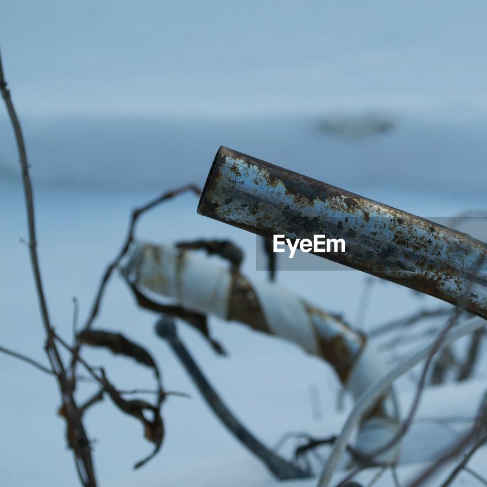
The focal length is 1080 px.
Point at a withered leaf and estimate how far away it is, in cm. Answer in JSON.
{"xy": [139, 413], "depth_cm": 42.0}
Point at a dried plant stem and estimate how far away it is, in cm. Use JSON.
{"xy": [119, 260], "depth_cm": 46.3}
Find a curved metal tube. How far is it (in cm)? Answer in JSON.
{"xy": [446, 281], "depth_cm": 29.9}
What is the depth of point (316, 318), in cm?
57.6
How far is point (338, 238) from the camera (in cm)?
29.1
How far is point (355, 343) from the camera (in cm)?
57.7
